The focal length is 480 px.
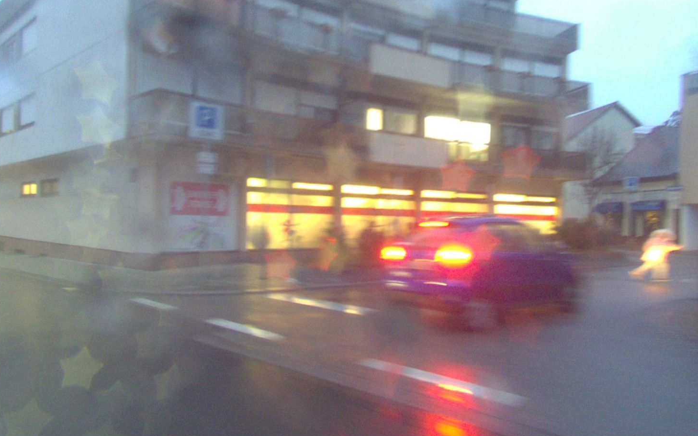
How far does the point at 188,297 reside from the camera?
1428 cm

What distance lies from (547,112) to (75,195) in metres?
20.1

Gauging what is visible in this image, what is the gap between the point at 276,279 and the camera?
12.5 meters

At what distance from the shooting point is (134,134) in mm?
12500

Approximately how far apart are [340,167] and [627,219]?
20.7m

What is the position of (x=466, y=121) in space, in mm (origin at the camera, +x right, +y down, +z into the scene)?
(5104, -4111, 21261)

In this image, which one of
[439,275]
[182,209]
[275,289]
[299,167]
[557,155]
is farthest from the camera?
[557,155]

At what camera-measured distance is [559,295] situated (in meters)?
7.20

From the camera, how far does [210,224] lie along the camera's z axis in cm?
1490

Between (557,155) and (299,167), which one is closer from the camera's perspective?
(299,167)

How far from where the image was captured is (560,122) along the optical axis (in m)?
23.2

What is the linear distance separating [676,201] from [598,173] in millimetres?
4204

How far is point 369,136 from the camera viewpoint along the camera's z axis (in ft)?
55.1

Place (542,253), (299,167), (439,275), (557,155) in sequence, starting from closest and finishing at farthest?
(439,275) < (542,253) < (299,167) < (557,155)

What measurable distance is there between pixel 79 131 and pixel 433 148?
12.3 meters

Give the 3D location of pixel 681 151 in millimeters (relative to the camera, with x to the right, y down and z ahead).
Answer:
(18694, -3629, 28356)

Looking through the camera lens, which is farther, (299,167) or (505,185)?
(505,185)

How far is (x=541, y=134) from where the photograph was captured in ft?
76.4

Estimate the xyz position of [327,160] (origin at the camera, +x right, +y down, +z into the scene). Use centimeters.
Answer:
(-72, -186, 1576)

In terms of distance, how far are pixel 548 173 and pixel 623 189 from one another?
11798 mm

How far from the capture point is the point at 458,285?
5986mm

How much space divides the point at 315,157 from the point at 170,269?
18.5ft

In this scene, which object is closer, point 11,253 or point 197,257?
point 197,257
